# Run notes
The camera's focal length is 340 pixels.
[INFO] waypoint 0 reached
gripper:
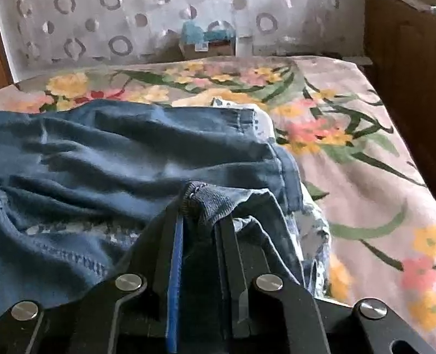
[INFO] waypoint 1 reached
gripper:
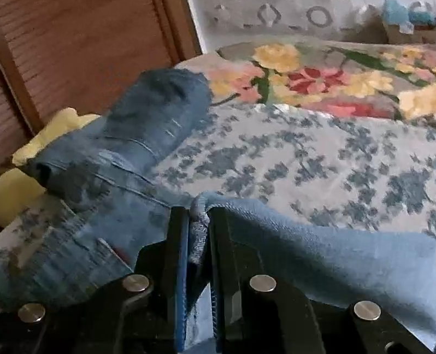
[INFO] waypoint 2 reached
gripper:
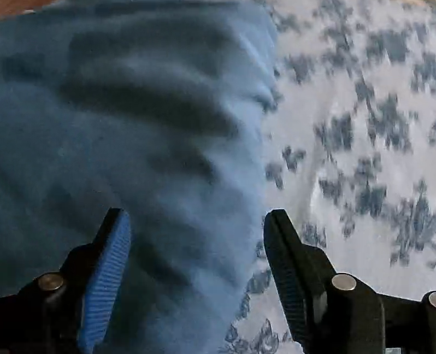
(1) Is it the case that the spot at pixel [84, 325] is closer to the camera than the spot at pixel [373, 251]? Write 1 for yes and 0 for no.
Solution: 1
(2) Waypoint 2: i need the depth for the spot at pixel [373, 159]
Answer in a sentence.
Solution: From the lens, the spot at pixel [373, 159] is about 0.8 feet away.
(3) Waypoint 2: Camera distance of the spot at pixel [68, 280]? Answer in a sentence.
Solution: In camera coordinates, the spot at pixel [68, 280] has a depth of 0.3 feet.
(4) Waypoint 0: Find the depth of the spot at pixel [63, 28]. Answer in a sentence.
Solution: In camera coordinates, the spot at pixel [63, 28] has a depth of 6.3 feet.
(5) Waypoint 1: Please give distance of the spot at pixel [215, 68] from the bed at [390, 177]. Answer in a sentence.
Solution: The direct distance between the spot at pixel [215, 68] and the bed at [390, 177] works out to 3.1 feet.
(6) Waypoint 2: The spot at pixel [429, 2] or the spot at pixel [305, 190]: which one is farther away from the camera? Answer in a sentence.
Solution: Between the spot at pixel [429, 2] and the spot at pixel [305, 190], the one lying at greater depth is the spot at pixel [429, 2].
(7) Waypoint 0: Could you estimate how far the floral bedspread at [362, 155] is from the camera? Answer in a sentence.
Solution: The image puts the floral bedspread at [362, 155] at a depth of 2.7 feet.
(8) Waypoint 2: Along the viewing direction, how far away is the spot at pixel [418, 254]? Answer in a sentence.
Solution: The range from the camera to the spot at pixel [418, 254] is 0.7 feet.
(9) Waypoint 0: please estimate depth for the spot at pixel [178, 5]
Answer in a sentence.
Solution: The z-distance from the camera to the spot at pixel [178, 5] is 6.1 feet.
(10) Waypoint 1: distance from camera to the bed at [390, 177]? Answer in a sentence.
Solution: From where the picture was taken, the bed at [390, 177] is about 1.1 feet away.
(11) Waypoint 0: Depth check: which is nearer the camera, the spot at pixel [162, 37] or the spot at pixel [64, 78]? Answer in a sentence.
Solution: Of the spot at pixel [162, 37] and the spot at pixel [64, 78], the shallower in depth is the spot at pixel [64, 78].
